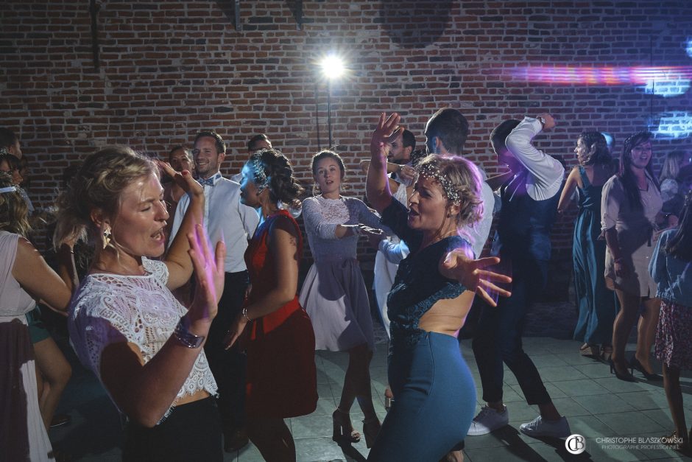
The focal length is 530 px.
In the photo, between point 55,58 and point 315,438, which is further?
point 55,58

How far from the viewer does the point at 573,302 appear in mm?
6102

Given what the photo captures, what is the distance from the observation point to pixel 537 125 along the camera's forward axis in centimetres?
312

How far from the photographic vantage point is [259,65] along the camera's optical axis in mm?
5785

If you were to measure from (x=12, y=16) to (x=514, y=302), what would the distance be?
5706 mm

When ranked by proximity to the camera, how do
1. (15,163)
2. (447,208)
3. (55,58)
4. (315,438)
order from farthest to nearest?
(55,58), (15,163), (315,438), (447,208)

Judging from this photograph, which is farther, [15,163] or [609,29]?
[609,29]

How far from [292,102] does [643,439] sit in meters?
4.50

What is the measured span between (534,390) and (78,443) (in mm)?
2720

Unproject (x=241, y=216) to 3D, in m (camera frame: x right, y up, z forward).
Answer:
(-0.77, 0.11, 3.89)

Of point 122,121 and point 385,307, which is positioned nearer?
point 385,307

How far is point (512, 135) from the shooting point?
305cm

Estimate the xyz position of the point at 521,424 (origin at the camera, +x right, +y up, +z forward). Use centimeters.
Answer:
(109, -119, 327)

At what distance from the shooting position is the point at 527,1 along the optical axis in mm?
5957

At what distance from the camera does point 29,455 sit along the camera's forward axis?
2.23 meters

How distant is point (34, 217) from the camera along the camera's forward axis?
2605 millimetres

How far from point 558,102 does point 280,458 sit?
536cm

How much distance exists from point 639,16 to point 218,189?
17.5 feet

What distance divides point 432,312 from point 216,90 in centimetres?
467

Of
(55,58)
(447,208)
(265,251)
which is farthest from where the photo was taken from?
(55,58)

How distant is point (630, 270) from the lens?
13.1ft

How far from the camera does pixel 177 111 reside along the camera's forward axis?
5.76m

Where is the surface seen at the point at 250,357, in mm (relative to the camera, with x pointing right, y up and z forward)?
(-431, -569, 2387)
